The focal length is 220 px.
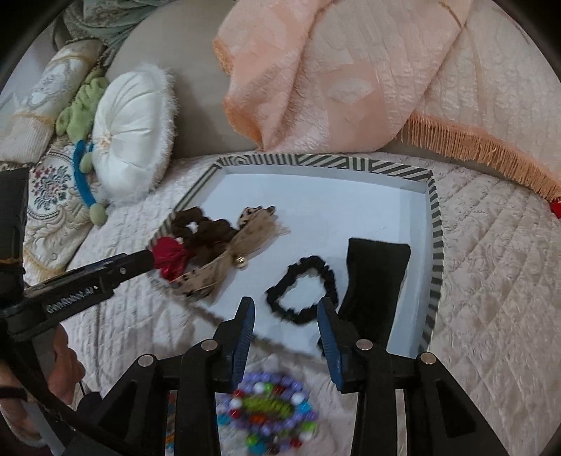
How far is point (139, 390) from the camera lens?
0.048m

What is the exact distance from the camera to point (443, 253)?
14.2 centimetres

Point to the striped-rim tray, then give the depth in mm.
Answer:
(435, 246), 163 mm

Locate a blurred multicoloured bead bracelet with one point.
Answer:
(268, 412)

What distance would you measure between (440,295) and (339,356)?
109 millimetres

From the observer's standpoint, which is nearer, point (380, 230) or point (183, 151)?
point (380, 230)

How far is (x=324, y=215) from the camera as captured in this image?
0.248m

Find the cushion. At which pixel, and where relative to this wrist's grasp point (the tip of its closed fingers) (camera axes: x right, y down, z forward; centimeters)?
(132, 137), offset (-32.5, -27.9, 21.0)

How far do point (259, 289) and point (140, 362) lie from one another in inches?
6.18

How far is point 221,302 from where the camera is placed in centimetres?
21.7

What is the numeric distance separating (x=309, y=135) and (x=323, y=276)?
249 millimetres

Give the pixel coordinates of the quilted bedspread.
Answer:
(490, 297)

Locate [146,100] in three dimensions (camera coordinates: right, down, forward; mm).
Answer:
(-293, -322, 314)

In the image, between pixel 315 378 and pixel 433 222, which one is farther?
pixel 433 222

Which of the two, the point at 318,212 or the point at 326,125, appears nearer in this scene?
the point at 318,212

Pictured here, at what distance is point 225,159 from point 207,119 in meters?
0.195

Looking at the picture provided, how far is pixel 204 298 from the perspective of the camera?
223 millimetres

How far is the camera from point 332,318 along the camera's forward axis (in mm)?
96

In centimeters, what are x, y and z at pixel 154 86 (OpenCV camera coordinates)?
(-28.2, -35.9, 31.3)

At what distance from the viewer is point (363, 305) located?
0.150 m

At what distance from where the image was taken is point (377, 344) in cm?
7.4
